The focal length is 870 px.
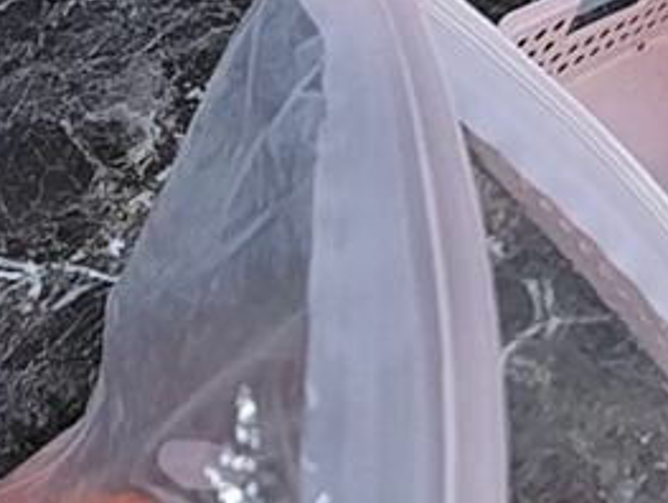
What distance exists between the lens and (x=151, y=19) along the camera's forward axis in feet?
1.508

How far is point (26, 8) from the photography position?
448mm

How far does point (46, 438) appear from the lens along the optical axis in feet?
1.128

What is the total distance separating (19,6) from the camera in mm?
448

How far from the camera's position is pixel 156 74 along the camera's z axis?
1.450 ft

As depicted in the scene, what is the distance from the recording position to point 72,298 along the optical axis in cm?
37.6

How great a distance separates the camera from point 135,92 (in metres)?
0.434

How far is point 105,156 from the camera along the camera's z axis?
0.413m
